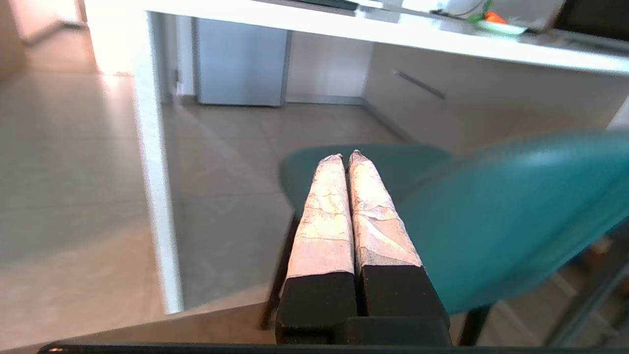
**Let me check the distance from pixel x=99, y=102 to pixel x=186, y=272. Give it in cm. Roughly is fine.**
163 centimetres

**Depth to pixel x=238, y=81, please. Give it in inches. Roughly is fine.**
91 inches

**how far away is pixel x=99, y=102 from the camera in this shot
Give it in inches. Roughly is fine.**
82 inches

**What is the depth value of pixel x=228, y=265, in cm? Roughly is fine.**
114 centimetres

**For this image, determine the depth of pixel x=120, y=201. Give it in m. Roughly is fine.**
1.33 metres

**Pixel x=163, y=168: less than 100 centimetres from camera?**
yes

